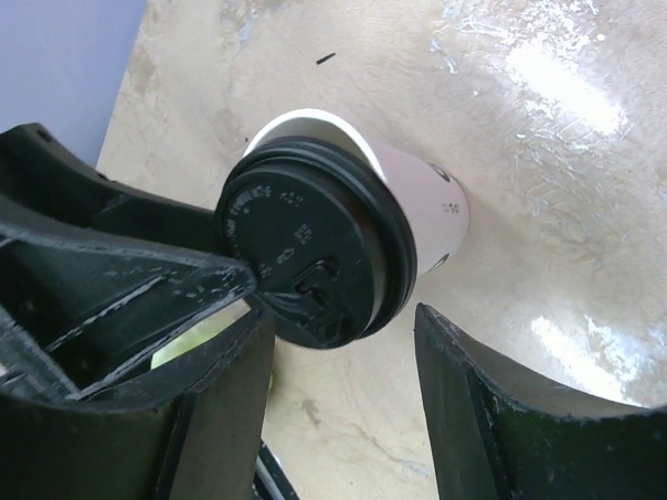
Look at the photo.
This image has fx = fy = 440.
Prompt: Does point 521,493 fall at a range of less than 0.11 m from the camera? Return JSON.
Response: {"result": true}

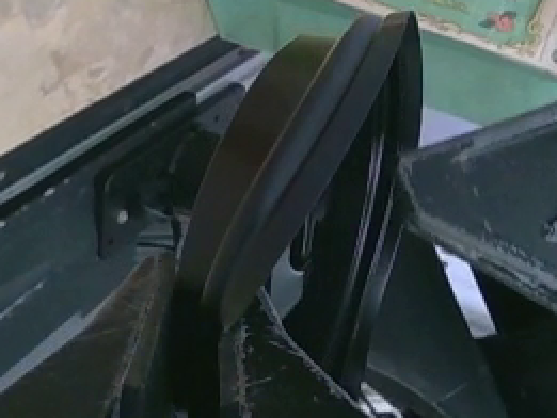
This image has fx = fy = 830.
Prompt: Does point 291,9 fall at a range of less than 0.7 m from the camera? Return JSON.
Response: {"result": true}

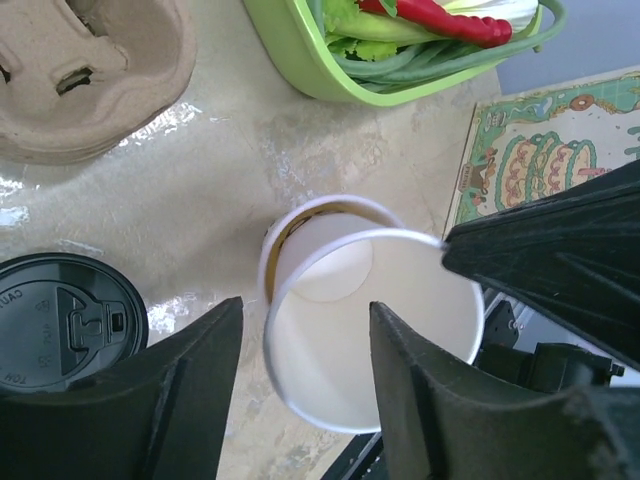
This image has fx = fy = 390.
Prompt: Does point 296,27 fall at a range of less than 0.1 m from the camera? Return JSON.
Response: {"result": false}

